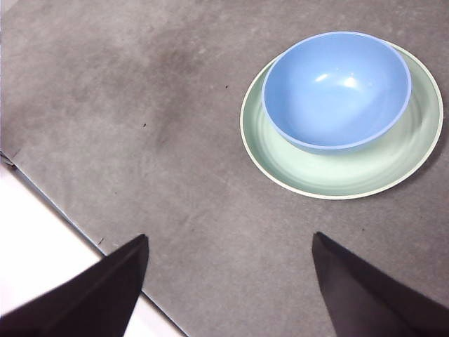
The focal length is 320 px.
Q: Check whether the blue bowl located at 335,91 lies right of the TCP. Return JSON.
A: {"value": true}
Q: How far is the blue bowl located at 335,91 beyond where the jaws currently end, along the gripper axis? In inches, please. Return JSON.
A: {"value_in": 10.8}
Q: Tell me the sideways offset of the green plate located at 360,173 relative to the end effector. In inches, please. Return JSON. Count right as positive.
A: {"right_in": 5.2}
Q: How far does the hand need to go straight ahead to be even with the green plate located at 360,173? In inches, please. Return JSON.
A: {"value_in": 7.6}
